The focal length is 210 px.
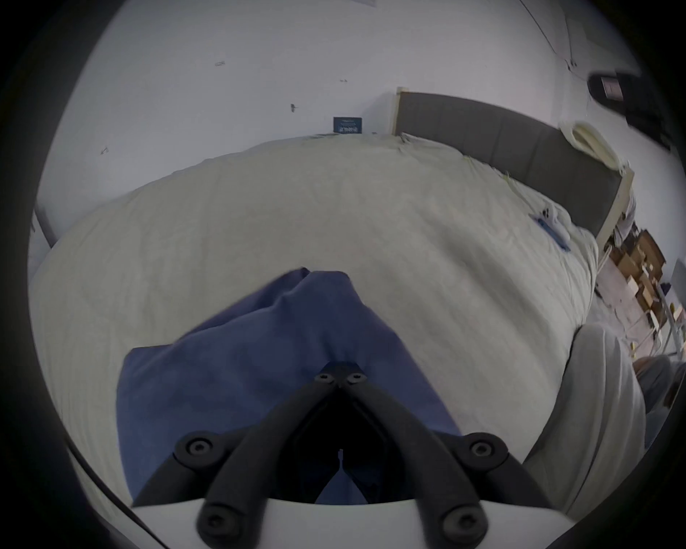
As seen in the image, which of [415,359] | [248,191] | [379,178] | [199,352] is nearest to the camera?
[199,352]

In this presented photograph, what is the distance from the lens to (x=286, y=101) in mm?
737

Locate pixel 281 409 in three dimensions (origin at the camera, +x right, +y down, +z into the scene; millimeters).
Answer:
(-23, 51, 65)

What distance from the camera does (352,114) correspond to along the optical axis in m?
0.920

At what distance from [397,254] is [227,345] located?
21.1 centimetres

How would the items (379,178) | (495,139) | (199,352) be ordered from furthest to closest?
(495,139) > (379,178) > (199,352)

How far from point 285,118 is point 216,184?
671 mm

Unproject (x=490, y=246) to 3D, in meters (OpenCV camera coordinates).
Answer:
(0.247, -0.046, 0.285)

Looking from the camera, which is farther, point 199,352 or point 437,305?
point 437,305

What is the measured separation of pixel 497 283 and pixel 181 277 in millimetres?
409

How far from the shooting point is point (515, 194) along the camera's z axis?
48.0 cm

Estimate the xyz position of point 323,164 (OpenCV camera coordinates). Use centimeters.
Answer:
(-5.1, -28.7, 48.8)

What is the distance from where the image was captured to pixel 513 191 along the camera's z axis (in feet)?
1.611

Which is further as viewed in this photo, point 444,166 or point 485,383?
point 444,166

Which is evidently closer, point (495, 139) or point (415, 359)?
point (415, 359)

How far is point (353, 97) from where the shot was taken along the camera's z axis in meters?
0.847

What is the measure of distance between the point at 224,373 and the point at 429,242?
0.285m

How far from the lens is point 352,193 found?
0.364m

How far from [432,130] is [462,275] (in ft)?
2.994

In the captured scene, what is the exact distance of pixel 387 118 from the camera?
1.007 metres

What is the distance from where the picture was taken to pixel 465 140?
642 mm

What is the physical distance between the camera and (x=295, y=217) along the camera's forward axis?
296mm

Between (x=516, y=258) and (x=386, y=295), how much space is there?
10.46 inches
